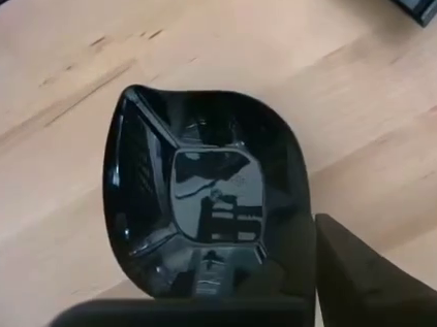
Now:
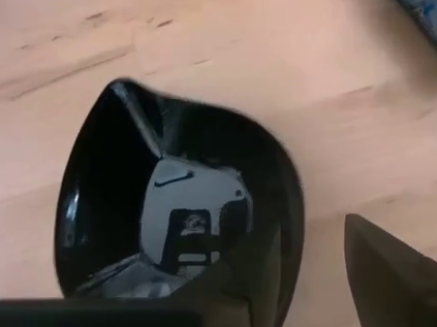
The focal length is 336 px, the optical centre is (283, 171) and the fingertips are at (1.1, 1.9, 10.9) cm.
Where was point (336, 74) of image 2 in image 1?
[311, 42]
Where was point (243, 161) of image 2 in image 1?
[247, 133]
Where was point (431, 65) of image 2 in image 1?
[393, 16]
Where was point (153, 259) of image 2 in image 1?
[189, 234]
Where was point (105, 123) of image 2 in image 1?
[127, 126]
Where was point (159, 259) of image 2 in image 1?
[195, 234]
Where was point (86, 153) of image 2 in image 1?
[117, 152]
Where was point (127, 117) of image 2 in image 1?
[144, 117]
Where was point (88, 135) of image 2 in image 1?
[115, 140]
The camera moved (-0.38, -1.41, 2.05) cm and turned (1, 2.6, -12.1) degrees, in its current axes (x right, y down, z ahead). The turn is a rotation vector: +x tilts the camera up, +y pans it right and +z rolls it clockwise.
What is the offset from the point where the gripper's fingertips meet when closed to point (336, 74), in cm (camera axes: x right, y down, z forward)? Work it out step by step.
In image 1: (311, 42)
Lens distortion: small
With the camera's turn undone = (311, 42) rotated by (-1, -2.6, 12.1) degrees = (321, 56)
Disparity in y = 56 - 74 = -18 px
Pixels from centre = 56 - 171 = -115 px
Depth = (focal length * move down - pixels from centre * move ahead) / disparity = (336 * (-1.41) - (-115) * 2.05) / (-18) = (-473.76 - (-235.75)) / (-18) = -238.01 / (-18) = 13.2 cm
Right of the camera = (x - centre x) * depth / focal length = (336 - 283) * 13.2 / 336 = 2.1 cm
Down from the camera = (y - centre y) * depth / focal length = (74 - 171) * 13.2 / 336 = -3.8 cm
Offset = (right, down, depth) - fingertips = (2.1, -3.8, 13.2) - (1.1, 1.9, 10.9) = (1.0, -5.7, 2.3) cm
Is that point where the fingertips would close? no
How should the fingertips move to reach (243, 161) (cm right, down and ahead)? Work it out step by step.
In image 1: (247, 133)
Lens distortion: small
With the camera's turn undone = (247, 133) rotated by (-1, -2.6, 12.1) degrees = (240, 130)
Disparity in y = 130 - 161 = -31 px
Pixels from centre = 130 - 171 = -41 px
Depth = (focal length * move down - pixels from centre * move ahead) / disparity = (336 * (-1.41) - (-41) * 2.05) / (-31) = (-473.76 - (-84.05)) / (-31) = -389.71 / (-31) = 12.6 cm
Right of the camera = (x - centre x) * depth / focal length = (243 - 283) * 12.6 / 336 = -1.5 cm
Down from the camera = (y - centre y) * depth / focal length = (161 - 171) * 12.6 / 336 = -0.4 cm
Offset = (right, down, depth) - fingertips = (-1.5, -0.4, 12.6) - (1.1, 1.9, 10.9) = (-2.6, -2.3, 1.7) cm
Is that point where the fingertips would close? no
